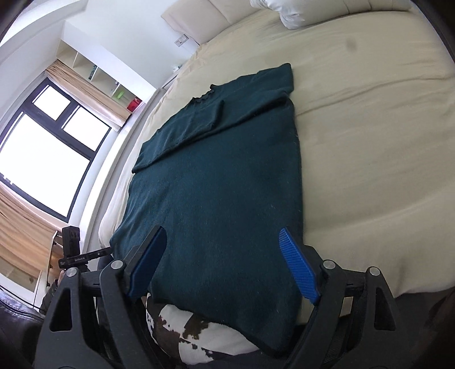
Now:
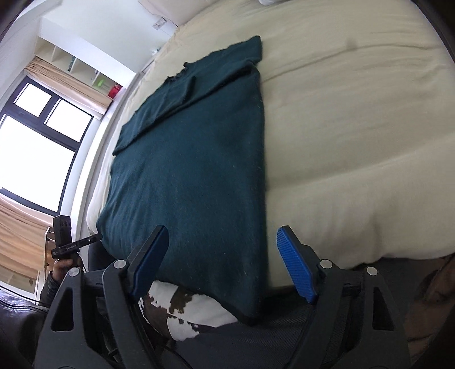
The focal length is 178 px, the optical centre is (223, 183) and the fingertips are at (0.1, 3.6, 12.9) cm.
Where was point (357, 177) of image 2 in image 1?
[388, 220]
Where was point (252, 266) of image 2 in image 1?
[287, 306]
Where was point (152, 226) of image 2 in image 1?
[176, 255]
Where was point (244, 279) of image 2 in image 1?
[276, 317]
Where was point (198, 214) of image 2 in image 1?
[231, 252]
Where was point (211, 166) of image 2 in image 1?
[246, 203]
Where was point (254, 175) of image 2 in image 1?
[294, 218]
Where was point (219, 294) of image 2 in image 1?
[247, 328]
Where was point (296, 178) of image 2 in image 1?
[333, 222]
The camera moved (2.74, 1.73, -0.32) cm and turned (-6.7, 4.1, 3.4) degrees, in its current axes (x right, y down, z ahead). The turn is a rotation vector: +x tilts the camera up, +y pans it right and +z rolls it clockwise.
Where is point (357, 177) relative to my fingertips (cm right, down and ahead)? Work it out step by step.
In image 1: (388, 220)
Lens distortion: too large to triangulate
Depth ≈ 11.4 cm
Right of the camera ≈ 10.9 cm
Down from the camera ≈ -0.5 cm
Offset = (right, down, depth) - fingertips = (10.9, -0.5, 11.4) - (0.1, 3.6, 12.9) = (10.8, -4.1, -1.5) cm
Between the fingers? no
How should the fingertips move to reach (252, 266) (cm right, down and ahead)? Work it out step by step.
In image 1: (287, 306)
Lens distortion: too large to triangulate
Depth ≈ 14.6 cm
Right of the camera ≈ 2.7 cm
Down from the camera ≈ 7.5 cm
Offset = (right, down, depth) - fingertips = (2.7, 7.5, 14.6) - (0.1, 3.6, 12.9) = (2.6, 3.9, 1.7) cm
Between the fingers? no
